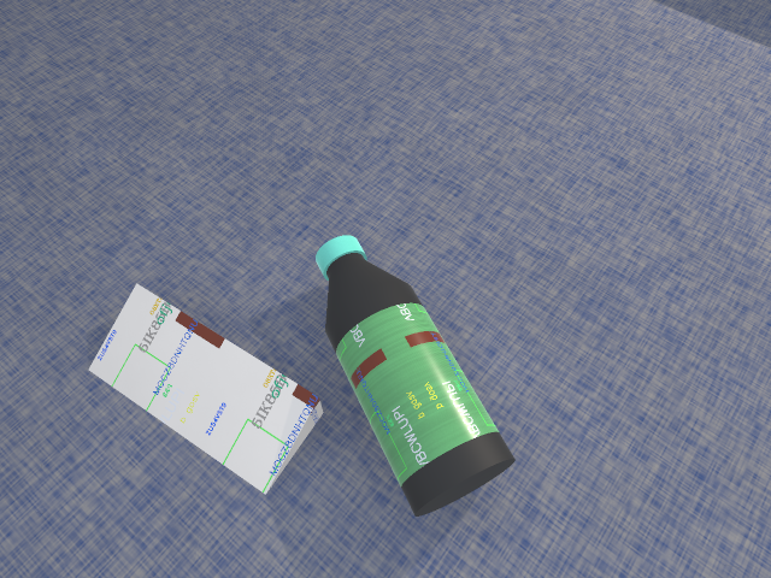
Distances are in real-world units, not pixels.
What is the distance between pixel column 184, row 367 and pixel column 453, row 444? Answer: 6.6 in
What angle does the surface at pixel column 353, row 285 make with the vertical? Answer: 60°
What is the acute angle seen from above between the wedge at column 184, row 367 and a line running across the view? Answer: 32°
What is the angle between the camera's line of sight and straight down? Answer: 31°
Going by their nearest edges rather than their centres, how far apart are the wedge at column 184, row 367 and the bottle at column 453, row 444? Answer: 0.7 in
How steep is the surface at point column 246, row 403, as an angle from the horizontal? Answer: 26°
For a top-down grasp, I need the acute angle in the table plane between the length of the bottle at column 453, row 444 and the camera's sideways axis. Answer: 64°
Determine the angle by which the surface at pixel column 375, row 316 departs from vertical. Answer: 81°
